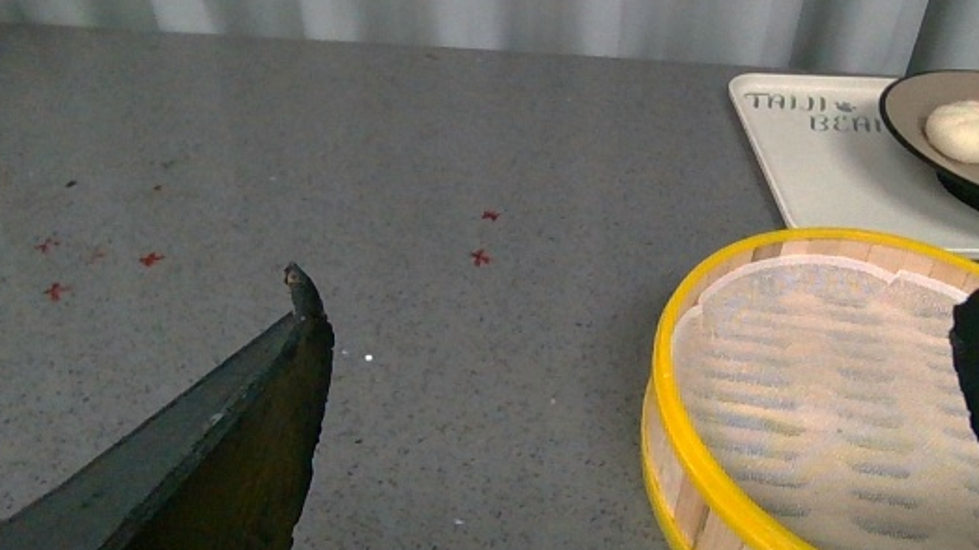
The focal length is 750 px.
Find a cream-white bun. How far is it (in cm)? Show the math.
Pixel: (966, 130)
Edges: (966, 101), (966, 161)
Span in pixels = 161 - 101 = 60 px
Actual span ≈ 4.9 cm
Depth = focal length · actual span / span in pixels = 750 · 4.9 / 60 = 61.3 cm
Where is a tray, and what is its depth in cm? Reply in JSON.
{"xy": [837, 169], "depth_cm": 60.7}
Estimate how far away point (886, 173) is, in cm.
60.5
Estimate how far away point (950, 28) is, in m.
0.751
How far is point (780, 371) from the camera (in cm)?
38.3
